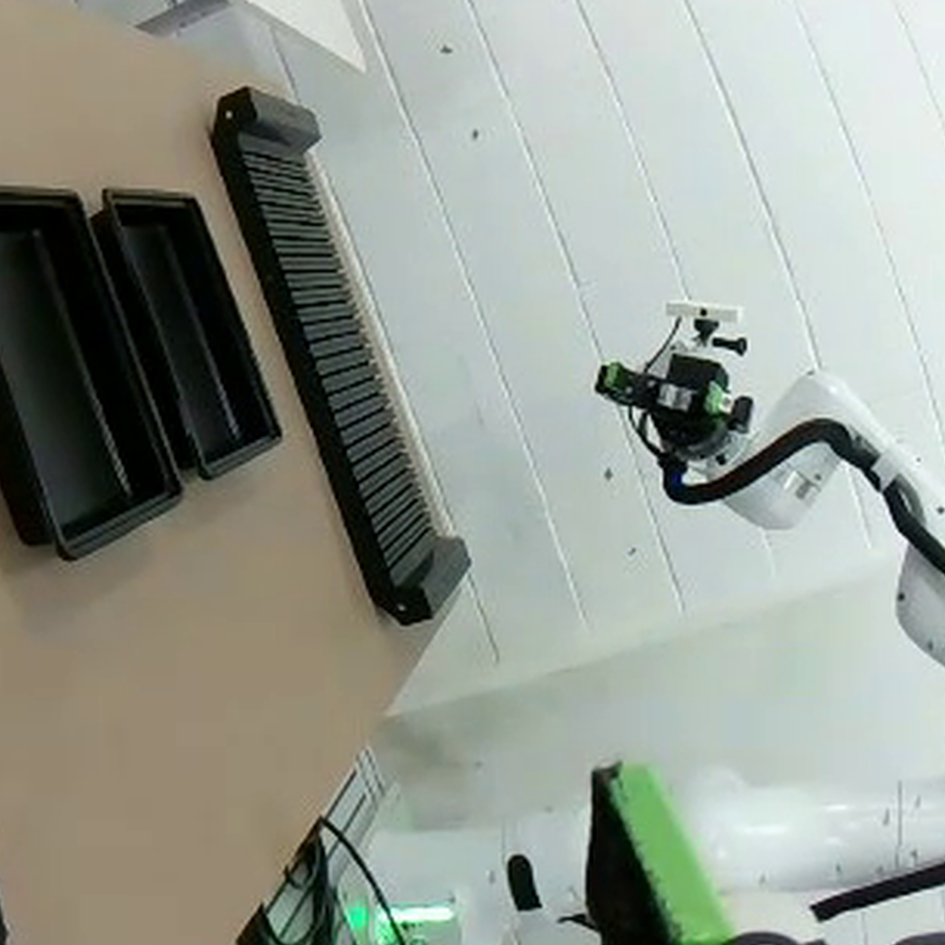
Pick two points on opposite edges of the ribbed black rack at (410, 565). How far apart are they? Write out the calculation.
Actual size ~ 47.2 cm
Edge pixels: (248, 90), (432, 613)
Size in pixels = sqrt((432 - 248)**2 + (613 - 90)**2) = 554 px
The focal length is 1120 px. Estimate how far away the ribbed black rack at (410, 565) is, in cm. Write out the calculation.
Distance from the camera = focal length * actual size / size in pixels = 1120 * 47.2 / 554 = 95.4 cm
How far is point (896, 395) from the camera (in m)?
1.859
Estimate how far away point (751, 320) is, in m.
1.921
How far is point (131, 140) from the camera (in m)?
0.770
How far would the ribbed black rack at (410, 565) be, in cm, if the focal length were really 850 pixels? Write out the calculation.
Distance from the camera = focal length * actual size / size in pixels = 850 * 47.2 / 554 = 72.4 cm
